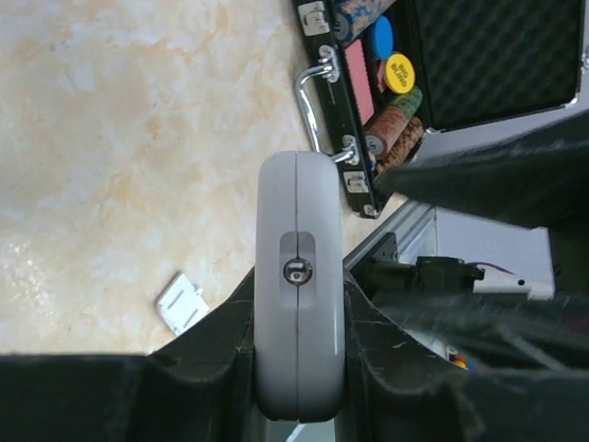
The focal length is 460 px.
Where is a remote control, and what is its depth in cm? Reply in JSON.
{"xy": [298, 229], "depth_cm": 8.6}
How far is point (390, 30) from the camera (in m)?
0.567
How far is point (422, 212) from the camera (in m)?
0.796
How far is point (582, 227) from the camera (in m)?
0.170
